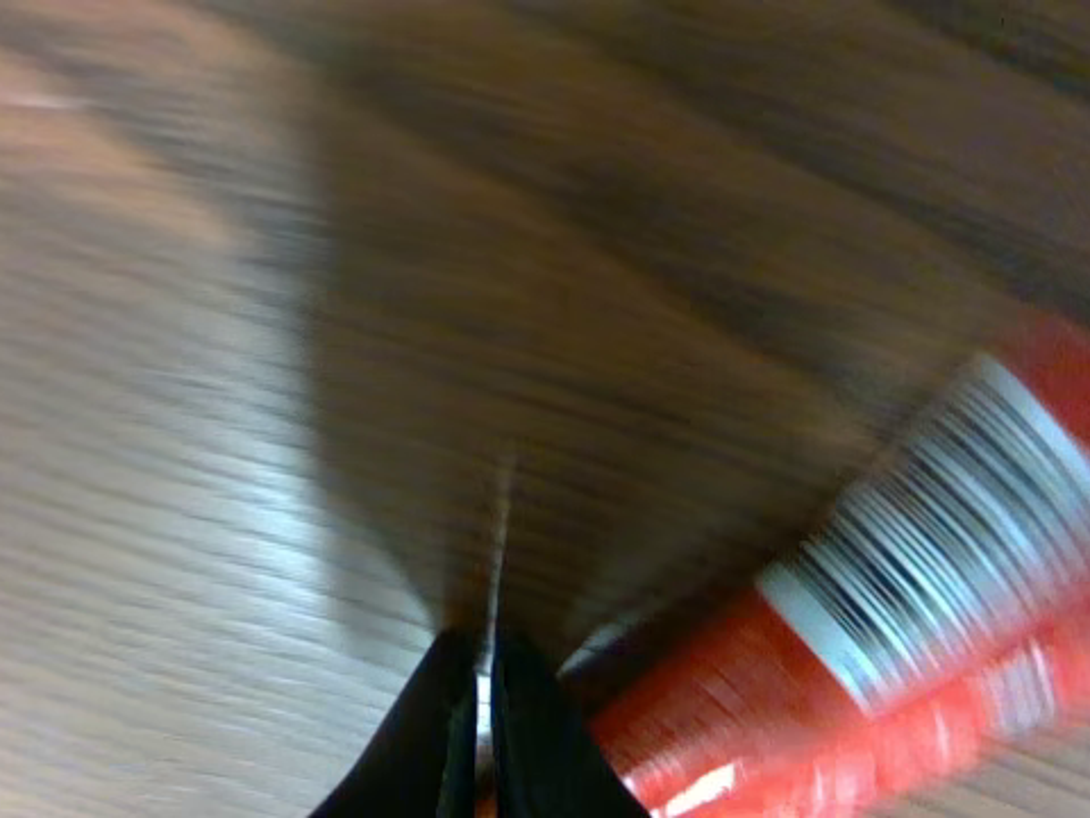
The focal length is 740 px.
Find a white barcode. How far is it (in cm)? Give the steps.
Position in the image: (984, 523)
Edge pixels: (834, 673), (1074, 441)
Apparent size = √((1074 − 834)² + (673 − 441)²) = 334 px
Actual size ≈ 3.6 cm
Distance = focal length × actual size / apparent size = 740 × 3.6 / 334 = 8.0 cm
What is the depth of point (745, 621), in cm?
8.8
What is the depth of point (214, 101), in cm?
7.3
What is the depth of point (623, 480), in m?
0.084
